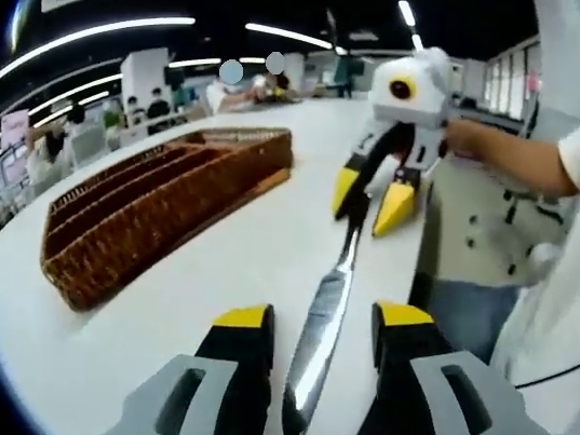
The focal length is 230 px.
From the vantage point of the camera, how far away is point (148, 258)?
0.568ft

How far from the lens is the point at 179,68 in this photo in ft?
10.473

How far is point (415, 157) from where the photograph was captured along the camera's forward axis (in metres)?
0.183

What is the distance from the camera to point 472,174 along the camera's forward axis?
1.958 meters

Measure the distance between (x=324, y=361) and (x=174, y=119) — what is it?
3.479m

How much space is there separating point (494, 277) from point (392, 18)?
4.631 meters

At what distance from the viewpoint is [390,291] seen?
0.431 feet

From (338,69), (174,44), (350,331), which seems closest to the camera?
(350,331)

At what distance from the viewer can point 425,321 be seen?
0.079 meters

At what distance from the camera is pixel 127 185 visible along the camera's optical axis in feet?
0.699

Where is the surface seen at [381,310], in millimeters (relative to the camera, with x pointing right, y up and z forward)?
(42, -44, 94)

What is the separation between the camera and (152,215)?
17.2cm

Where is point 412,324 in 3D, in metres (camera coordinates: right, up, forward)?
(0.050, -0.045, 0.078)

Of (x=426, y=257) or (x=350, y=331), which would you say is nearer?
(x=350, y=331)

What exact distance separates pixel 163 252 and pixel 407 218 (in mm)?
228

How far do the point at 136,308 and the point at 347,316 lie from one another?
148 millimetres

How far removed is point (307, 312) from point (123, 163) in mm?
396

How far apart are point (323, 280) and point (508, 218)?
63.21 inches

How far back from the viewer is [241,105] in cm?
133.9

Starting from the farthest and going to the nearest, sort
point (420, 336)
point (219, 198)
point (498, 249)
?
1. point (498, 249)
2. point (219, 198)
3. point (420, 336)

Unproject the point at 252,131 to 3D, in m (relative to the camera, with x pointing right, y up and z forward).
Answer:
(-0.066, 0.145, 0.366)

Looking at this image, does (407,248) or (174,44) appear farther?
(174,44)

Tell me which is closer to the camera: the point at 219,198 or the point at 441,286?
the point at 219,198
